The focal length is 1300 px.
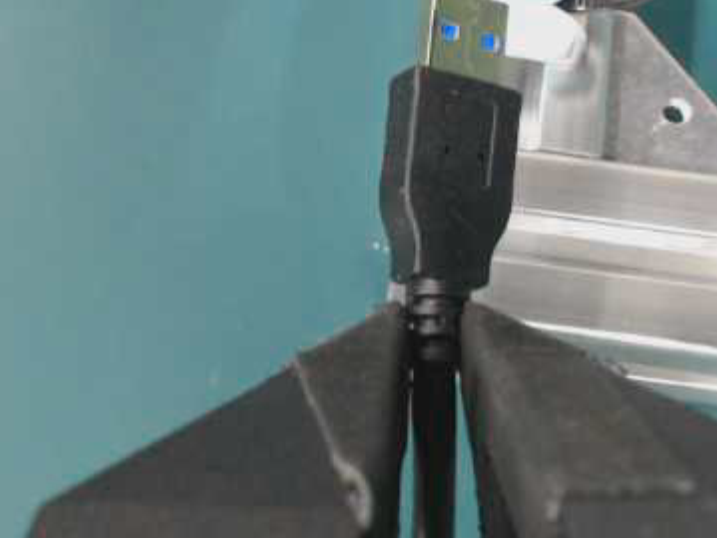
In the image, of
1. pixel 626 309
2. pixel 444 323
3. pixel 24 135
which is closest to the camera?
pixel 444 323

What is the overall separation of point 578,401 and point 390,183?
0.204 ft

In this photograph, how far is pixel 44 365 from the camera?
21.7 cm

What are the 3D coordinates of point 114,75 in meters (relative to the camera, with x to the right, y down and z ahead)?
(-0.044, -0.035, 0.236)

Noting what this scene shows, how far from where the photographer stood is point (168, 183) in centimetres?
22.9

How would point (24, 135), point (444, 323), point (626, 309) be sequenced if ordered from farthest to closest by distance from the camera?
point (24, 135), point (626, 309), point (444, 323)

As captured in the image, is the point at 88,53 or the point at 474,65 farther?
the point at 88,53

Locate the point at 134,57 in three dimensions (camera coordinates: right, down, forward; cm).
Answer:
(-4.0, -3.8, 23.7)

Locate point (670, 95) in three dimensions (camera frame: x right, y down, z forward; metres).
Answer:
(0.051, -0.029, 0.214)

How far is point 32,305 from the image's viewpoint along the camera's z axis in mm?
221

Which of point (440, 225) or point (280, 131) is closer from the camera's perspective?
point (440, 225)

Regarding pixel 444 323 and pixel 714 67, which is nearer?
pixel 444 323

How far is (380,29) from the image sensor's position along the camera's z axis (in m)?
0.240

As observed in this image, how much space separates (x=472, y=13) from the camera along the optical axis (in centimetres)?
16.4

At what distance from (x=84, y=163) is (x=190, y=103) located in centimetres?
2.2

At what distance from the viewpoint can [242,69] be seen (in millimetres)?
237

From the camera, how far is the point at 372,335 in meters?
0.132

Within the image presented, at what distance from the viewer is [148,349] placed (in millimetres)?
219

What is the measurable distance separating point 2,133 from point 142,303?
0.041 metres

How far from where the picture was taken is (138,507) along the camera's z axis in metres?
0.079

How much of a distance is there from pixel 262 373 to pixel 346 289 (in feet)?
0.067

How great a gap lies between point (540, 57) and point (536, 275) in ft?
0.115
